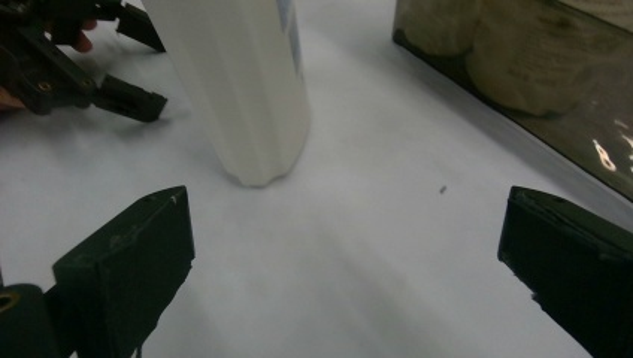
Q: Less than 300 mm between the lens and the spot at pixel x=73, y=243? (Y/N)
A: Y
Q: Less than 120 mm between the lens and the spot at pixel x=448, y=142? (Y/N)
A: N
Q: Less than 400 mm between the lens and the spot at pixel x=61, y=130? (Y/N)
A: Y
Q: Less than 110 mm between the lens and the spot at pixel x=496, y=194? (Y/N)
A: N
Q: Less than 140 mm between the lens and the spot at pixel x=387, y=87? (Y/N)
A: N
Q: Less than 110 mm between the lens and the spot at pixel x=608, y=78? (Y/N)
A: N
